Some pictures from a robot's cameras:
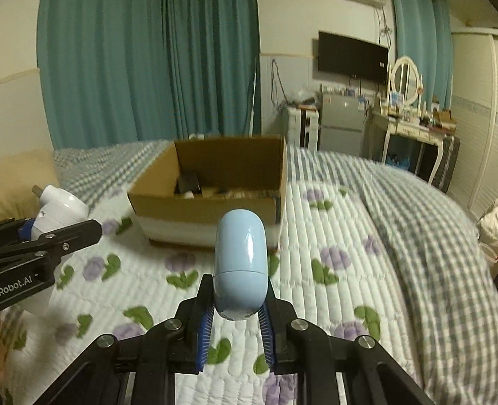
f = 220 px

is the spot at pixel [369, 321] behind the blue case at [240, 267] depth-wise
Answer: Yes.
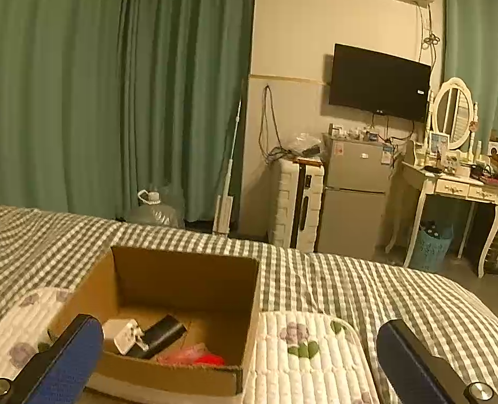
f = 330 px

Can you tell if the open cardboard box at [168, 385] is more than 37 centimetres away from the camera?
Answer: No.
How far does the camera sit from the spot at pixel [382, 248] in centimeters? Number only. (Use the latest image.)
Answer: 229.8
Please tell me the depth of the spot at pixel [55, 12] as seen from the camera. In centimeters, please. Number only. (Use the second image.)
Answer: 123.5
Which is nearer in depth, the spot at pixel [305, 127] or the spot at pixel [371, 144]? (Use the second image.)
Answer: spot at pixel [371, 144]
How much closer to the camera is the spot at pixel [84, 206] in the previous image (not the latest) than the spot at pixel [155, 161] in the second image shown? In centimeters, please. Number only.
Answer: 225.5
